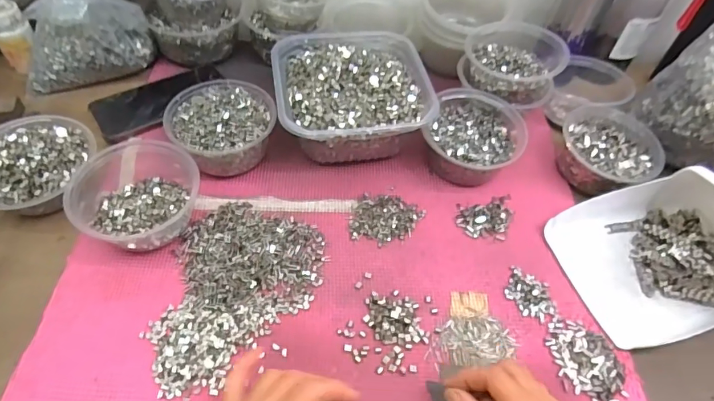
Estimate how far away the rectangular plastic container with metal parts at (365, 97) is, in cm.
55.4
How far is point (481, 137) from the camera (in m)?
0.499
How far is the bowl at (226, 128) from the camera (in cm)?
51.6
